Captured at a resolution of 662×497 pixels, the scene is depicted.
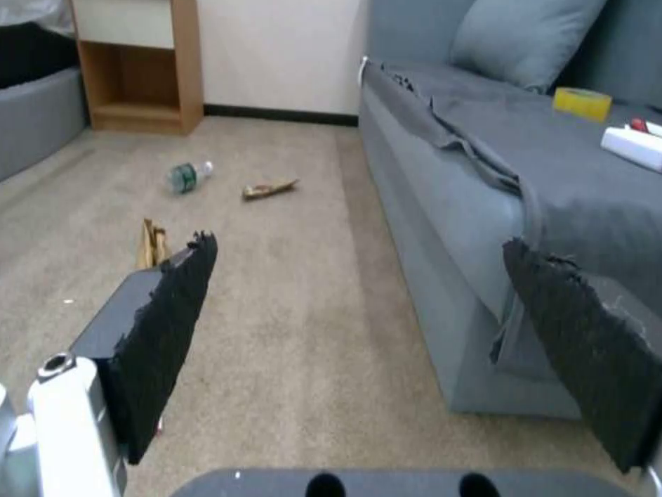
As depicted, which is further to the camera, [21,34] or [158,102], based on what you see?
[158,102]

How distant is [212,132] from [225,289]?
1.01 metres

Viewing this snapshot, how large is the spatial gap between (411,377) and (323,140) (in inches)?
46.74

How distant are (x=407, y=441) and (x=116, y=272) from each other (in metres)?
0.69

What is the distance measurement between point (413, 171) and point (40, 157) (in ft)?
4.23

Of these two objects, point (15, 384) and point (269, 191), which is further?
point (269, 191)

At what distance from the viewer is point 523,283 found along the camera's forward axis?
0.368 ft

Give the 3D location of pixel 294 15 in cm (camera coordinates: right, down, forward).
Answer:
(-18.1, -86.4, 167.9)

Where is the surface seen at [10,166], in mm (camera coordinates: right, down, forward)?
(-1021, -197, 1074)

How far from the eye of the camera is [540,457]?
534mm

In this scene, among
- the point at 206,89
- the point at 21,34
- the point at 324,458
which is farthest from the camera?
the point at 206,89

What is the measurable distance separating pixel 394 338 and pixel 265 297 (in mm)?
291

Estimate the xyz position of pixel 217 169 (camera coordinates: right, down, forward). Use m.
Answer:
(-0.428, -0.225, 1.284)

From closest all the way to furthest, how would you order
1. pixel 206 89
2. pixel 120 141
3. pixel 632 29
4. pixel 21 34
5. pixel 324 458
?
pixel 324 458 → pixel 632 29 → pixel 21 34 → pixel 120 141 → pixel 206 89

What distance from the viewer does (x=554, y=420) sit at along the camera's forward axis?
0.59 meters

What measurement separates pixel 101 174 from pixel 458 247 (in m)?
1.19

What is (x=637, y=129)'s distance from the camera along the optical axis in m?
0.63

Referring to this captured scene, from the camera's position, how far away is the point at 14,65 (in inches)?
44.45

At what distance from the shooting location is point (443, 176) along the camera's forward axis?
0.56m

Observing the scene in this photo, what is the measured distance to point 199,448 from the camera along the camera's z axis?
50.0cm

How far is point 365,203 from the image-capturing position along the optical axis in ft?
3.86

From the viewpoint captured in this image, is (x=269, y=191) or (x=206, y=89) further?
(x=206, y=89)

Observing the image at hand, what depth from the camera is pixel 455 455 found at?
52.8 centimetres
